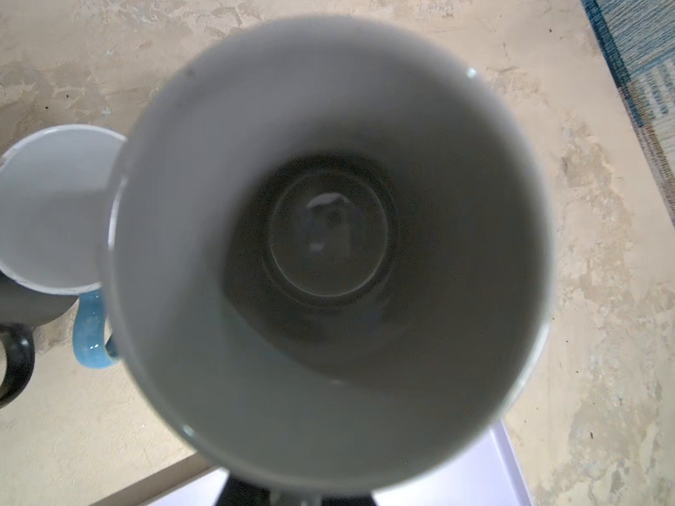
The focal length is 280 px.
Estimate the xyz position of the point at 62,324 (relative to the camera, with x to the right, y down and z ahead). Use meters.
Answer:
(-0.215, 0.053, 0.204)

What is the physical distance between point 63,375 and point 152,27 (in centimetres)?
29.8

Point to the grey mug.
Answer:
(330,245)

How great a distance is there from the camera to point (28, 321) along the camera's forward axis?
175 millimetres

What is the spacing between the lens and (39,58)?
219 mm

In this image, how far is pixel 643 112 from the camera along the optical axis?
0.462m

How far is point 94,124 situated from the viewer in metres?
0.226

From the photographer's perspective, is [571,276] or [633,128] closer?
[571,276]

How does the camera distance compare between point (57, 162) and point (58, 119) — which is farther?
point (58, 119)

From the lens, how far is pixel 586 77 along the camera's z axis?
1.350 ft

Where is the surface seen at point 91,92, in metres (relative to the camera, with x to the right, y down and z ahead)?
(-0.218, -0.133, 0.229)

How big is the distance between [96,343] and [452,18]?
18.48 inches

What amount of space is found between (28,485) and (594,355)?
1.760ft

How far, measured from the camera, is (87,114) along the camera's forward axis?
226 millimetres

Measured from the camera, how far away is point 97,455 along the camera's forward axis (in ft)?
0.662

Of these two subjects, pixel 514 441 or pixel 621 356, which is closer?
pixel 514 441

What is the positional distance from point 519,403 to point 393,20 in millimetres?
418

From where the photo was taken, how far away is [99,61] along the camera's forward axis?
233 millimetres
